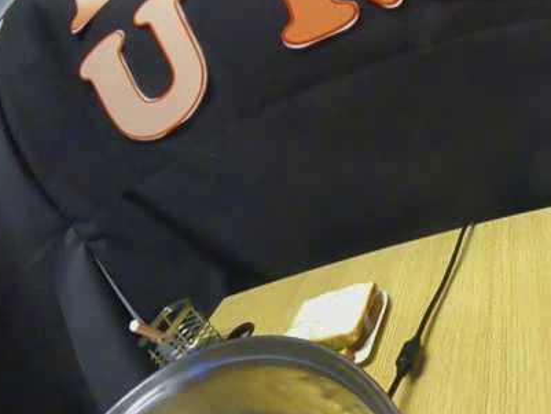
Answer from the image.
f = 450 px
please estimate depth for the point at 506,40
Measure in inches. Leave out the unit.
19.2

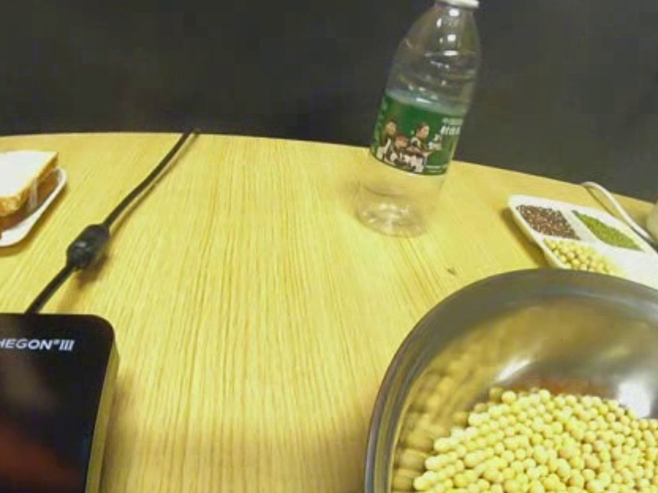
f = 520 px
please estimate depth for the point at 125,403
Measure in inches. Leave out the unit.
8.3

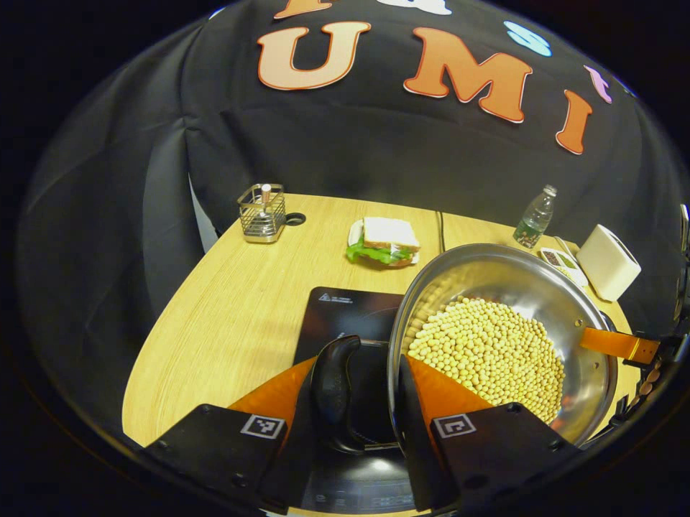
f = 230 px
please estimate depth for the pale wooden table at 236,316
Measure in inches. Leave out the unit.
12.5

